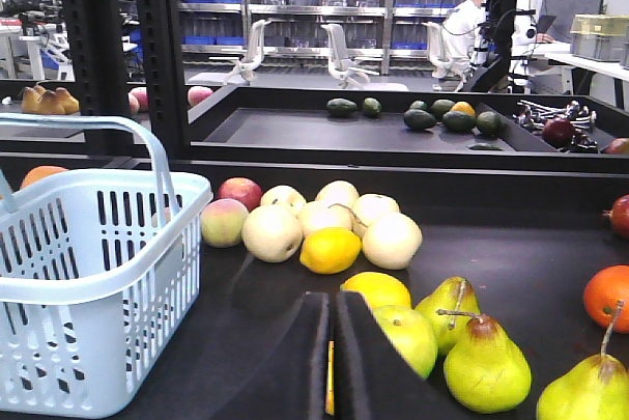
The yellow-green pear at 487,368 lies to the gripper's right.
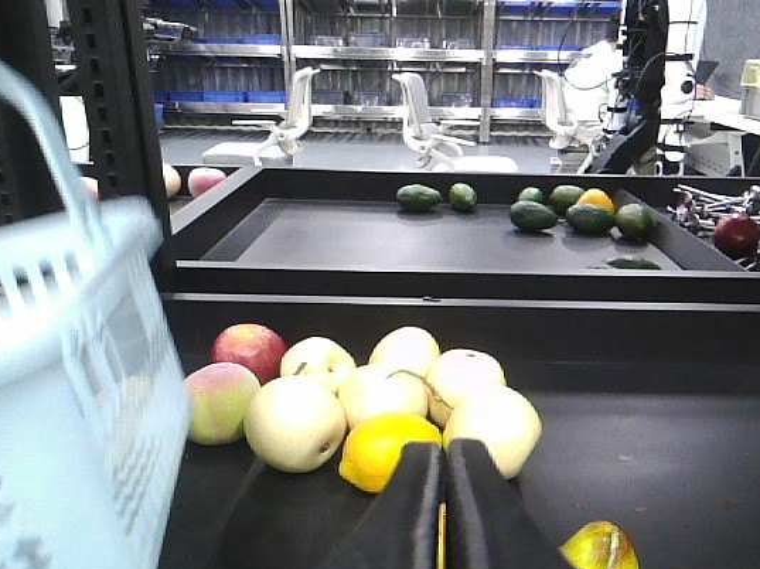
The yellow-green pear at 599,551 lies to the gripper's right.
